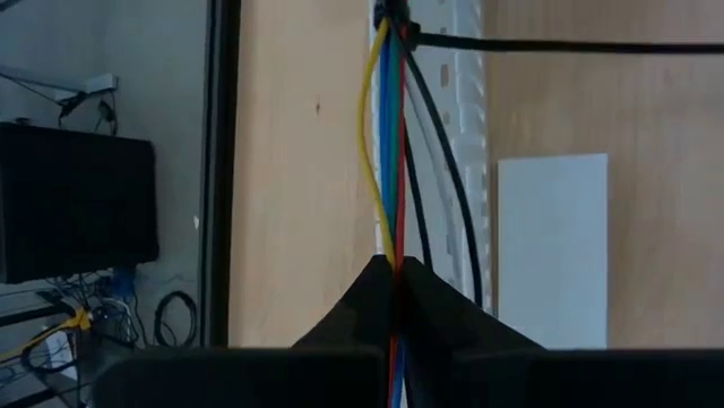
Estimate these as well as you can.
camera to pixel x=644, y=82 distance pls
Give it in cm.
Looks like 17.1 cm.
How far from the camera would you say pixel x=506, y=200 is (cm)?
Approximately 20.0 cm.
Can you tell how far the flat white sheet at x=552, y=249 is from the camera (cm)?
18.7 cm from the camera.
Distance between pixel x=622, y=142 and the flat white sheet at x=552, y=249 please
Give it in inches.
Somewhere around 2.4 in.
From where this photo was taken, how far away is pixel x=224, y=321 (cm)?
32.6 cm.
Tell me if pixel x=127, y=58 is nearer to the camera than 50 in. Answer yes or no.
No
